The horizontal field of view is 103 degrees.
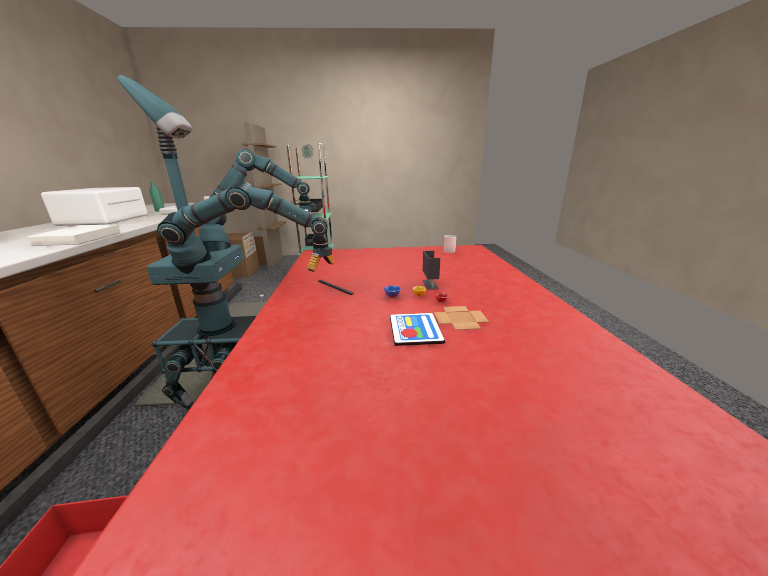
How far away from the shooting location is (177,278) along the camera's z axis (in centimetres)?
144.6

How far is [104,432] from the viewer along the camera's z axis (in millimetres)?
1699

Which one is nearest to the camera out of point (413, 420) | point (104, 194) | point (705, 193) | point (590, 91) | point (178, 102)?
point (413, 420)

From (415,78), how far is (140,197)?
12.051 feet

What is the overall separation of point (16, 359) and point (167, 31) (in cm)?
447.2

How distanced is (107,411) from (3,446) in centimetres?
46.5

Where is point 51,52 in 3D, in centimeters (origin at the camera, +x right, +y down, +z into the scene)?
(-319.2, -226.1, 294.9)

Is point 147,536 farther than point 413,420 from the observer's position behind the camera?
No

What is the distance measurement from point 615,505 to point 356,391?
594 millimetres

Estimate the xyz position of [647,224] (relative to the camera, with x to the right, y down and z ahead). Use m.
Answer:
(3.141, -0.757, 3.662)

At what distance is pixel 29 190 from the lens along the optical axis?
8.896 feet

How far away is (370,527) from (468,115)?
5.014m

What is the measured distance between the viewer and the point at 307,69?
4.113 m

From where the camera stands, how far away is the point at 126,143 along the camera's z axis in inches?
151.19

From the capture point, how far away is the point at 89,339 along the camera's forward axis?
1699mm

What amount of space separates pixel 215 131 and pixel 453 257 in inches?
162.51

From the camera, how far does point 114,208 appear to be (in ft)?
7.061

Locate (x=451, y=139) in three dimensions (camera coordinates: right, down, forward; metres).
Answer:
(0.996, -2.191, 4.534)

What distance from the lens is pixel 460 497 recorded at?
22.97 inches

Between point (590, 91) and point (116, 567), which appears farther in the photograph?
point (590, 91)

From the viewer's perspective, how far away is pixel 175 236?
133.2 centimetres

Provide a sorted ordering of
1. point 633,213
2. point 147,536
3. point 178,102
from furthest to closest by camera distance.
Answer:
point 178,102
point 633,213
point 147,536

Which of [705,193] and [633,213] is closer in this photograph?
[705,193]
